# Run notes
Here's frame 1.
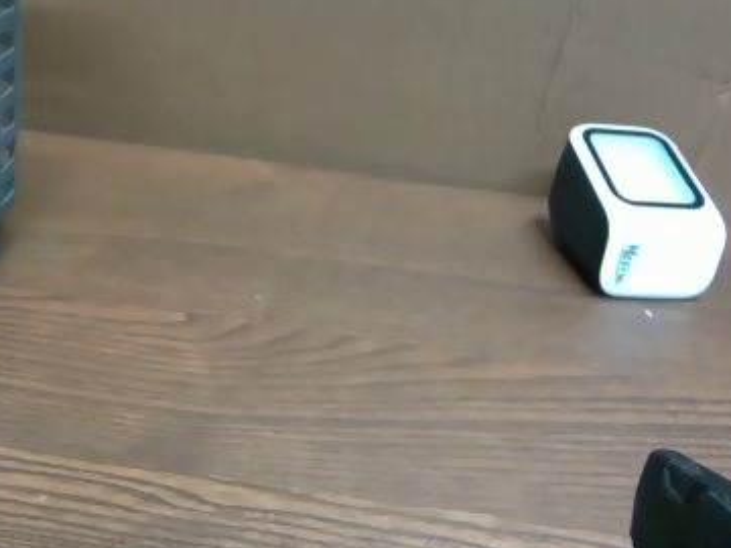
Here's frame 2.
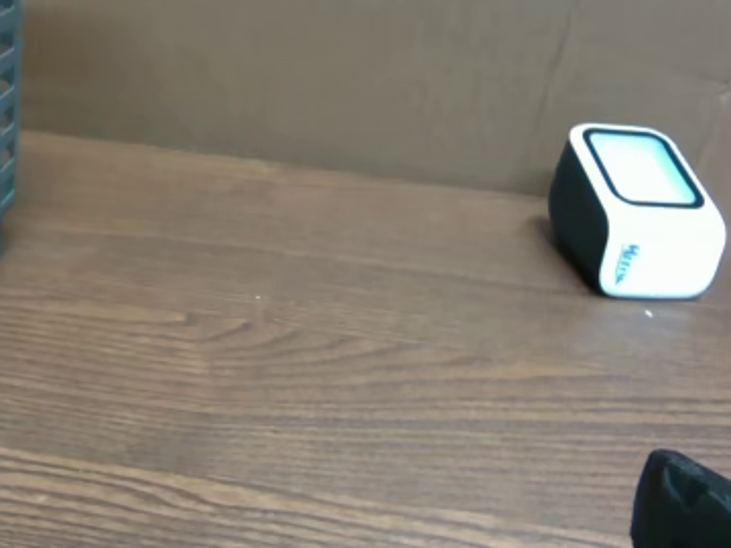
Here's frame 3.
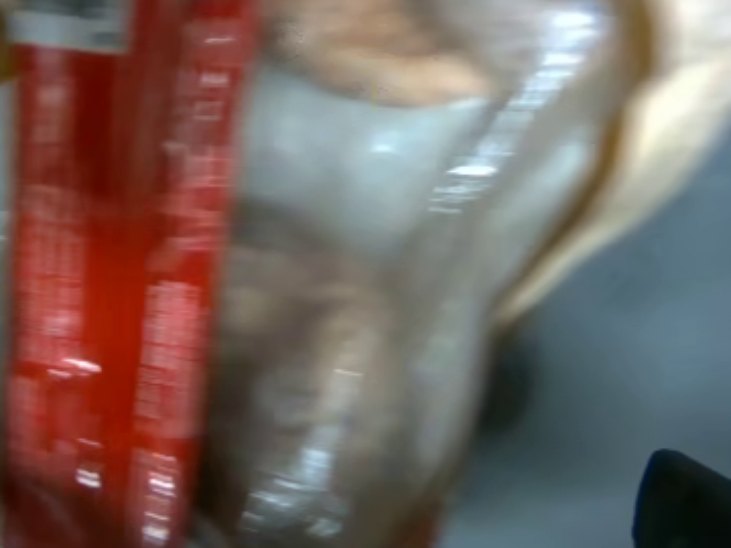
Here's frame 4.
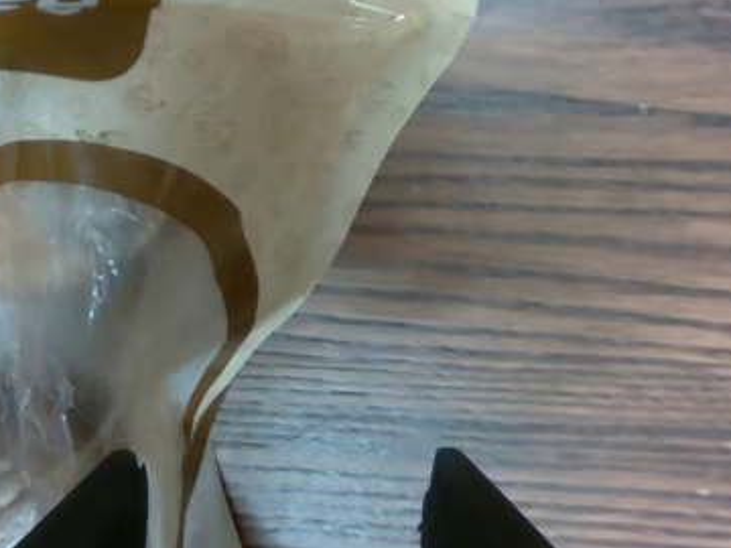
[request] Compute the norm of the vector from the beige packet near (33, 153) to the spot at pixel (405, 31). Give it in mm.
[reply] 53 mm
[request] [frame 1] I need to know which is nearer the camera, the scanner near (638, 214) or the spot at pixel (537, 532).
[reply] The spot at pixel (537, 532)
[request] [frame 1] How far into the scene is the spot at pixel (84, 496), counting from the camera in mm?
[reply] 275 mm
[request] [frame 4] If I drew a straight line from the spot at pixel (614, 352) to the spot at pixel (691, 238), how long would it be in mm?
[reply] 24 mm
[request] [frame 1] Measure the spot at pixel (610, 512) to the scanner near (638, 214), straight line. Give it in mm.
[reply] 227 mm
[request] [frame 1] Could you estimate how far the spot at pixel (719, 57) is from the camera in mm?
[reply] 581 mm
